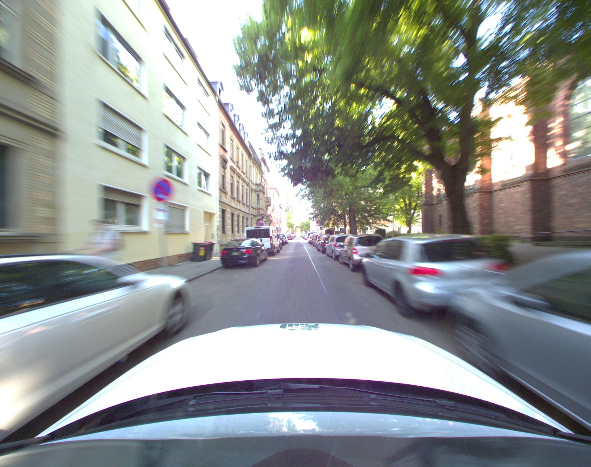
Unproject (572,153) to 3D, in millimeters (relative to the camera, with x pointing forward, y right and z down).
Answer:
(16055, 18753, -5345)

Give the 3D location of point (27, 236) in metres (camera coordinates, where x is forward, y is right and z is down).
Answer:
(5.37, -6.04, 0.06)

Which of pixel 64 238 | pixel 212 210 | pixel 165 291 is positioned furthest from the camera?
pixel 212 210

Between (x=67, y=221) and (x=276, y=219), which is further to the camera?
(x=276, y=219)

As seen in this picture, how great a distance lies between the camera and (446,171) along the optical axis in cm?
1069

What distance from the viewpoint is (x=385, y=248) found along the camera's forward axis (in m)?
5.47

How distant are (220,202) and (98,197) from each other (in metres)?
11.6

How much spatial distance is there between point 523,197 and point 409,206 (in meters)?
31.7

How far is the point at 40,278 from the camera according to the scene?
6.56 ft

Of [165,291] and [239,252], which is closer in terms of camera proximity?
[165,291]

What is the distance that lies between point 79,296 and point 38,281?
322mm

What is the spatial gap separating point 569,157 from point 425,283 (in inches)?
835

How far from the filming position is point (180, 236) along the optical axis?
1256 centimetres

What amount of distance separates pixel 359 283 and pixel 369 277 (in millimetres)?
816

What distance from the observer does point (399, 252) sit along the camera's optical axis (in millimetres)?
4892

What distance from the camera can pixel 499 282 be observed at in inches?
92.0

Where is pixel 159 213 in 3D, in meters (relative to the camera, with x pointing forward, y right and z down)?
(10.67, -6.08, -0.89)

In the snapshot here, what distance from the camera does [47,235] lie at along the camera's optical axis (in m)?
5.81

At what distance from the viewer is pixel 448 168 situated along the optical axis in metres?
10.6

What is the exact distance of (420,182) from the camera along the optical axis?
139 ft

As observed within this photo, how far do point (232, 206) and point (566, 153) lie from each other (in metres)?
25.4

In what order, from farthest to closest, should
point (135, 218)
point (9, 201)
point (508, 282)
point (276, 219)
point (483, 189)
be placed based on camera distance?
point (276, 219) > point (483, 189) > point (135, 218) > point (9, 201) > point (508, 282)

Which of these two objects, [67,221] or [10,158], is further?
[67,221]
